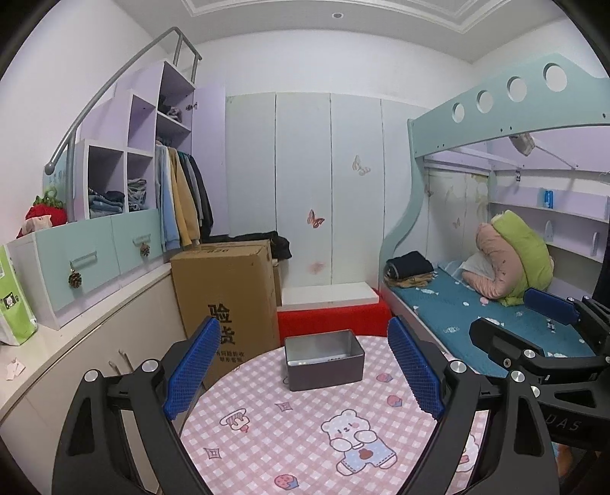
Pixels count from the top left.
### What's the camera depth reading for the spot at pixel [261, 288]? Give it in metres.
Approximately 1.02 m.

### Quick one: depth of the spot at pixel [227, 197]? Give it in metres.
Approximately 1.62 m.

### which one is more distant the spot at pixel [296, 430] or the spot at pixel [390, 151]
The spot at pixel [390, 151].

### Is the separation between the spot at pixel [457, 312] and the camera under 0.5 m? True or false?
False.

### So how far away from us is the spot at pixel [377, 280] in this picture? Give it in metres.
Approximately 1.84 m.

